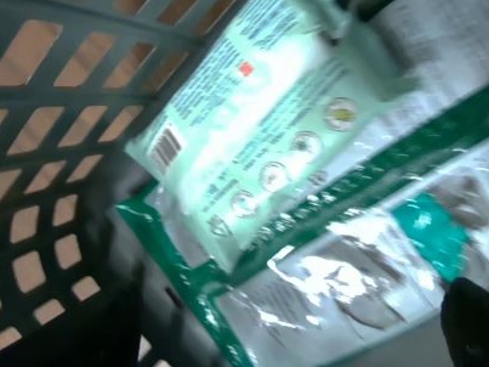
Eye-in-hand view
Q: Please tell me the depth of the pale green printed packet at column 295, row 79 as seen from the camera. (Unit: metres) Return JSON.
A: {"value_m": 0.163}
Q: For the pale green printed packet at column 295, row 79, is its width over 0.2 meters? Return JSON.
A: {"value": false}
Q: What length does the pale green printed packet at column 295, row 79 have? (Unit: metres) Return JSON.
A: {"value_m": 0.120}
